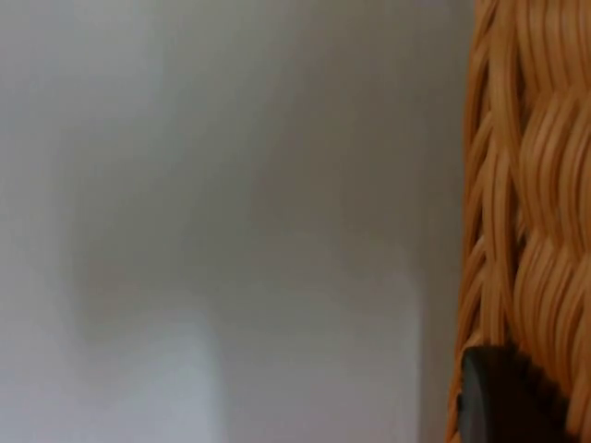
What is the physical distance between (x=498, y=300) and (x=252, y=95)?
72 millimetres

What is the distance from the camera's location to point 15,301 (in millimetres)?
119

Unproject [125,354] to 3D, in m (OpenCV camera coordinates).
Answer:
(-0.040, 0.028, 0.132)

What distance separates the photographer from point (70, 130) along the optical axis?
0.117 m

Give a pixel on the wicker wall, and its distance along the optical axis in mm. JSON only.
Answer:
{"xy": [536, 185], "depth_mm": 109}

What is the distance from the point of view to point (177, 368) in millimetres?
138

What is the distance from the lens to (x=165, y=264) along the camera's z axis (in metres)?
0.131

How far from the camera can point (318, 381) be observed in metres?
0.156

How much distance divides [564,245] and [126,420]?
10.4 centimetres

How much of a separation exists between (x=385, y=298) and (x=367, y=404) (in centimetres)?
3.2

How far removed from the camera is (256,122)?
13.4 cm

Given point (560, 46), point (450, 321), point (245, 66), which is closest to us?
point (560, 46)

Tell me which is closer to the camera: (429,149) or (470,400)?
(470,400)

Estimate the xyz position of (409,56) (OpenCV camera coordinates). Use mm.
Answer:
(28, -45, 146)

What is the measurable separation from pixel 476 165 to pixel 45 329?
103 mm

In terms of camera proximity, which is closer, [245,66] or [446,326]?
[245,66]

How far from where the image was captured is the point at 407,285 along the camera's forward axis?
15.9 cm

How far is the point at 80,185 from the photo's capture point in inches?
4.71
